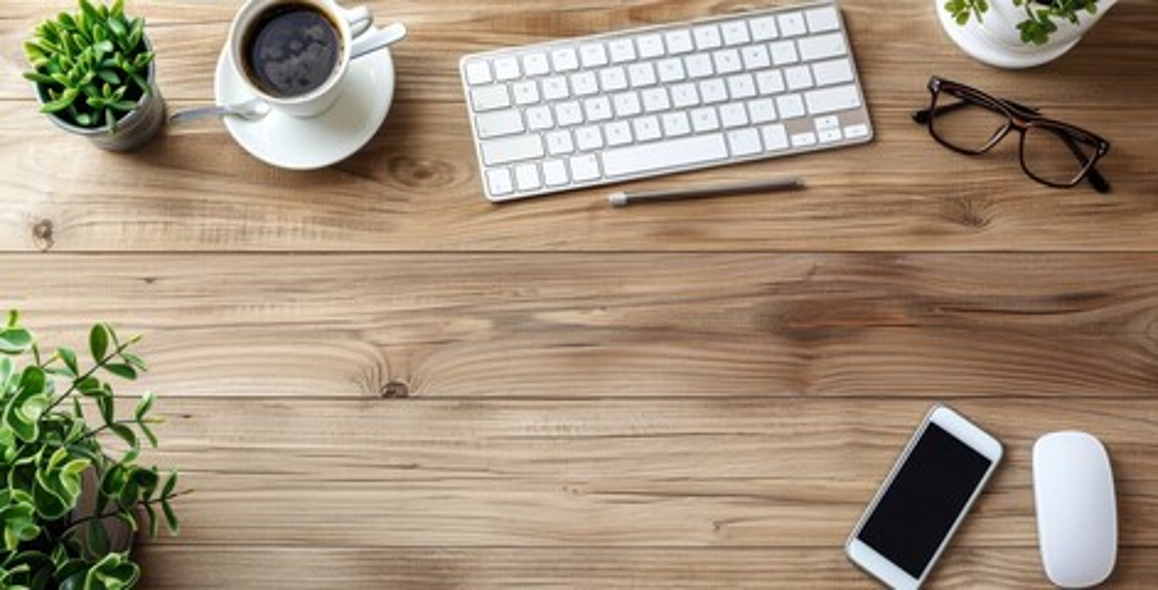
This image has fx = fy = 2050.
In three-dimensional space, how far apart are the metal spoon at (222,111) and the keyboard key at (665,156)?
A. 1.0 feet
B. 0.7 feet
A
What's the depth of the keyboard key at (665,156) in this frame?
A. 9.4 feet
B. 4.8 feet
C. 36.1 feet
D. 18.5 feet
B
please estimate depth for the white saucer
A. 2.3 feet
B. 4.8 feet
B
